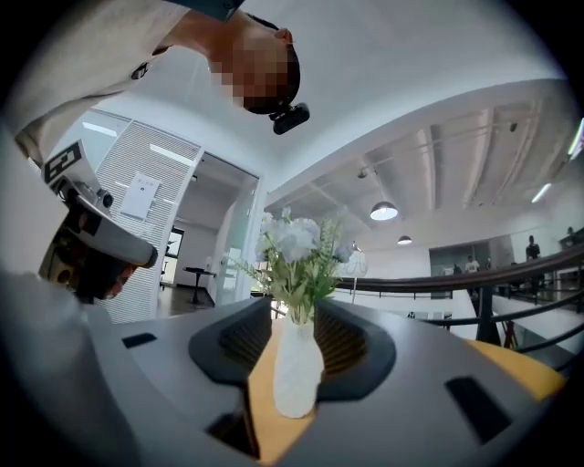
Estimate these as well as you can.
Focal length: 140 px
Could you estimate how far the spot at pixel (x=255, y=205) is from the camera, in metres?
1.841 m

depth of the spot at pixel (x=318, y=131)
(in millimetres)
1539 mm

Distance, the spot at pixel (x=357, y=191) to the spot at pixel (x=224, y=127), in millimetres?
3567 mm

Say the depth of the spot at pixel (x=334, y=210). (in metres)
4.863 m

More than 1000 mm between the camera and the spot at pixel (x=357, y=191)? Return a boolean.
true

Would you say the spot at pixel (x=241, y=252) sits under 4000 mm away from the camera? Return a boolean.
true

